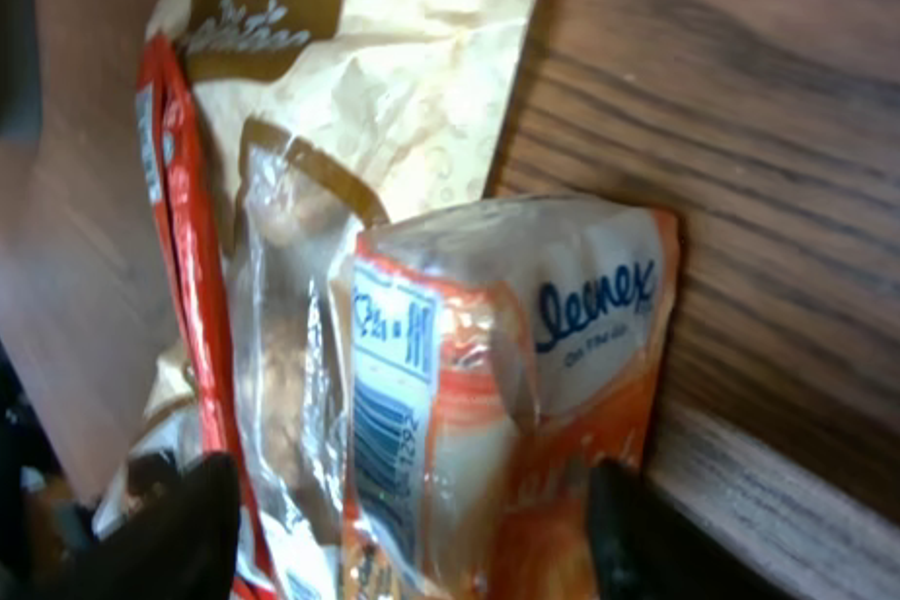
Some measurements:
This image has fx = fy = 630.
Scanning this photo from bottom to top, which of the packet at x=513, y=289 or the tan PanTree pouch do you reach last?
(A) the packet
(B) the tan PanTree pouch
Answer: (B) the tan PanTree pouch
In a mirrored, selfie-style preview of this shot, which way from the packet at x=513, y=289 is the tan PanTree pouch: left or right?
(A) left
(B) right
Answer: (B) right
If the tan PanTree pouch drifted to the left in the image, would it gain clearance from the packet at x=513, y=289?
(A) yes
(B) no
Answer: (A) yes
Does the packet at x=513, y=289 fail to be farther from the lens than the tan PanTree pouch?
(A) no
(B) yes
Answer: (B) yes
